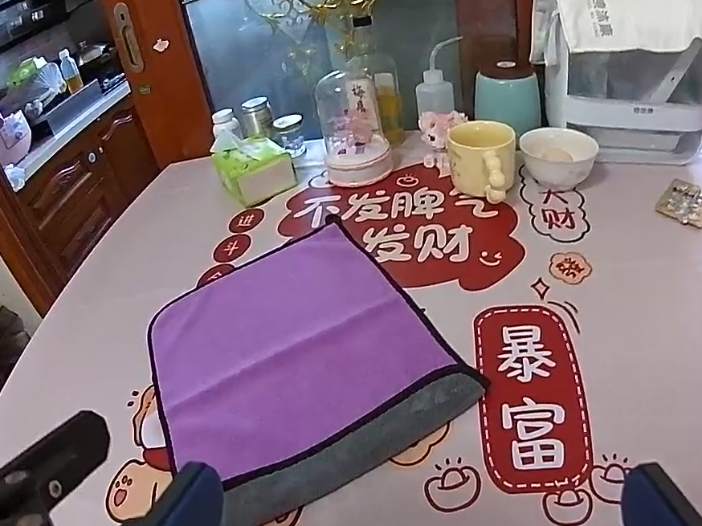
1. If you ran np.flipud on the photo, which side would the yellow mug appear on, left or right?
Right
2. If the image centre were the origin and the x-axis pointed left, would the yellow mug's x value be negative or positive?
Negative
